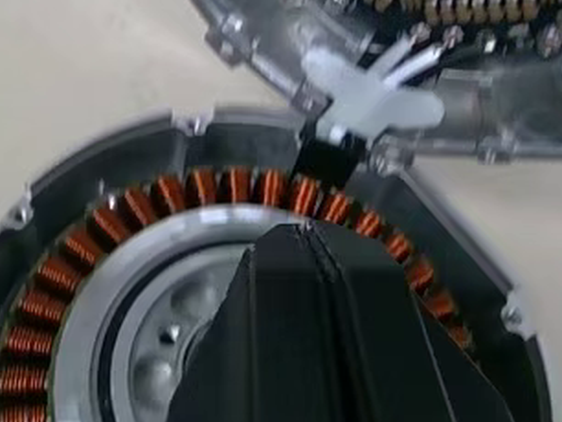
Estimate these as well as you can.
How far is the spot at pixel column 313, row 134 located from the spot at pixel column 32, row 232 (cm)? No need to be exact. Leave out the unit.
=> 5
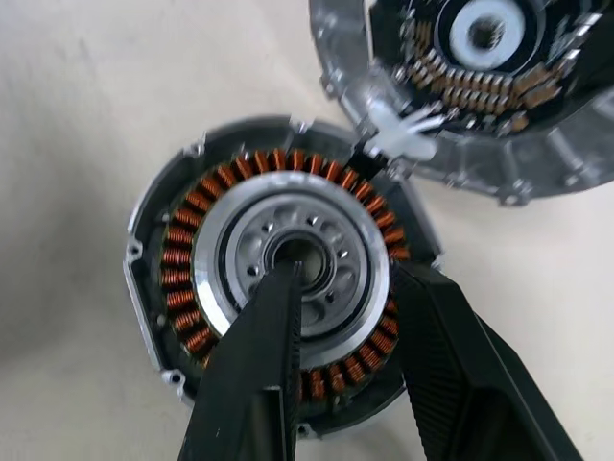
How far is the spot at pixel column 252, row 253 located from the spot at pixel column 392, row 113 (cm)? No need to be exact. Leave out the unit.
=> 6
